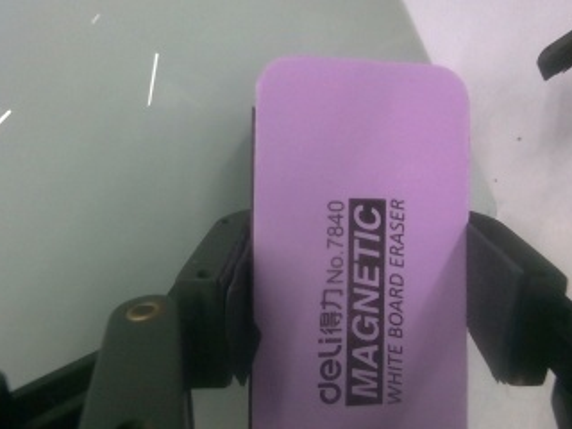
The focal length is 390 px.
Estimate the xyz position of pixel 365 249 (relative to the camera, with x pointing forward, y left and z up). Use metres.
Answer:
(0.079, -0.016, -0.007)

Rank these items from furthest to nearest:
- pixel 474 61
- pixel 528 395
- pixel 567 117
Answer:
pixel 474 61 → pixel 567 117 → pixel 528 395

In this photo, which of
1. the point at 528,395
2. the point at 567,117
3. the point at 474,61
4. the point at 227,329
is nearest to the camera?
the point at 227,329

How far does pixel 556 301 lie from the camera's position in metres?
0.064

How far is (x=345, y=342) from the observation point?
3.01 inches

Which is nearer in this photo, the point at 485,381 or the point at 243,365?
the point at 243,365

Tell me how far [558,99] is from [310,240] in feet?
1.141

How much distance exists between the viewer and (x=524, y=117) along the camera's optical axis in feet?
1.043

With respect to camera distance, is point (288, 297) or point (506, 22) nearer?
point (288, 297)

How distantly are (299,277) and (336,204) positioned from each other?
0.055ft

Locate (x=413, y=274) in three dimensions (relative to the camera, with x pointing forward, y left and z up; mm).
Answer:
(79, -27, -12)

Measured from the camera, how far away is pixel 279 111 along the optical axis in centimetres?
8.3

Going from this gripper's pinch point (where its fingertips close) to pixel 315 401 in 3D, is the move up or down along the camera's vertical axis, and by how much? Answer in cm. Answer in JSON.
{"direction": "down", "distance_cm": 2.9}

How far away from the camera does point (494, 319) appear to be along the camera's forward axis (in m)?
0.072

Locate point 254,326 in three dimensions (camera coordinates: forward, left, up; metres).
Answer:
(0.078, 0.006, -0.022)

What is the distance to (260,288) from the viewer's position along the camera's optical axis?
0.079 metres

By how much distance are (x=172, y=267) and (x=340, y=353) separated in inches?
2.81

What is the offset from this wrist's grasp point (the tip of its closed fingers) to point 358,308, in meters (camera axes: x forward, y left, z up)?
(-0.035, 0.004, -0.011)

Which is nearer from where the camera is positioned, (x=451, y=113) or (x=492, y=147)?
(x=451, y=113)

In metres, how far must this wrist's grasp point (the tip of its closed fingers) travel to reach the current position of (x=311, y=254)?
0.036

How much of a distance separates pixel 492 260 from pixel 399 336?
2.4 centimetres

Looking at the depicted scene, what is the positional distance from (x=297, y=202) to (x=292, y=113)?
19 millimetres

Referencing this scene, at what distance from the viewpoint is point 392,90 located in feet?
0.273

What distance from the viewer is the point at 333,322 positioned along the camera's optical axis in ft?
0.252

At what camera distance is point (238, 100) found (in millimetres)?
137

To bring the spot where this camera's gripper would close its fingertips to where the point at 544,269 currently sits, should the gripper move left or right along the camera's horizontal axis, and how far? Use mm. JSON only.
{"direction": "right", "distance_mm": 27}
